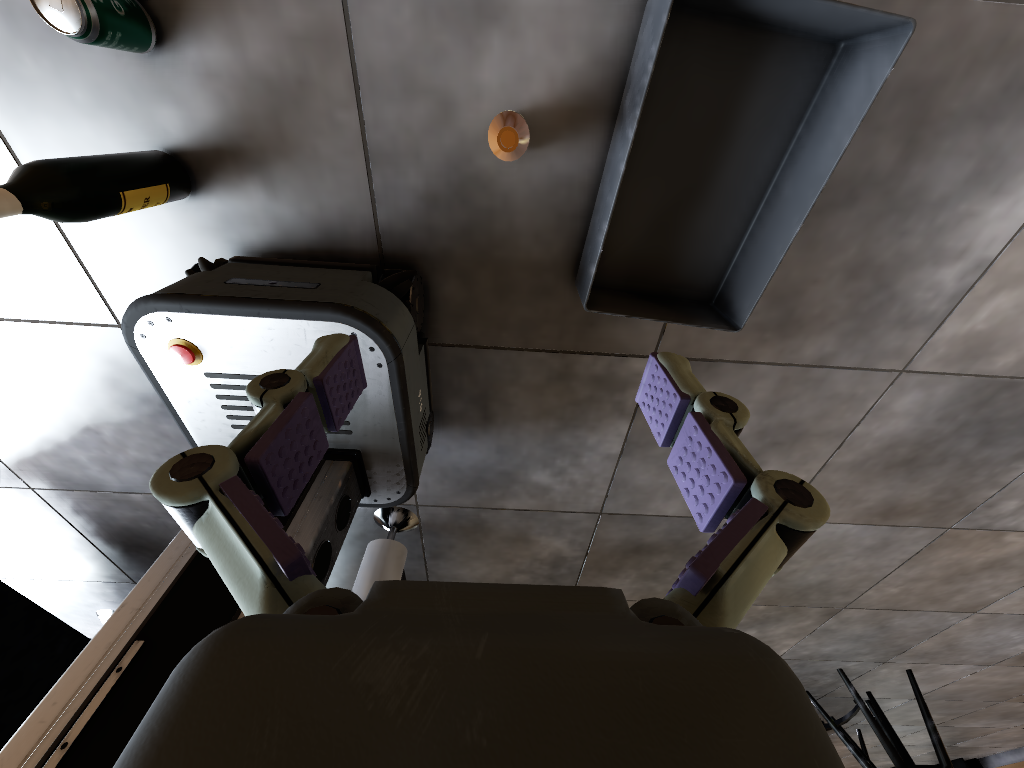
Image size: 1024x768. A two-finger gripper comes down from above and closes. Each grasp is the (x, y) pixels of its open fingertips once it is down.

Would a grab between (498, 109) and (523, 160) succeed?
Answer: Yes

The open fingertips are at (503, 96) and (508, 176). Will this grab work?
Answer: Yes

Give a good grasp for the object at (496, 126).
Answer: [[485, 125], [531, 150]]

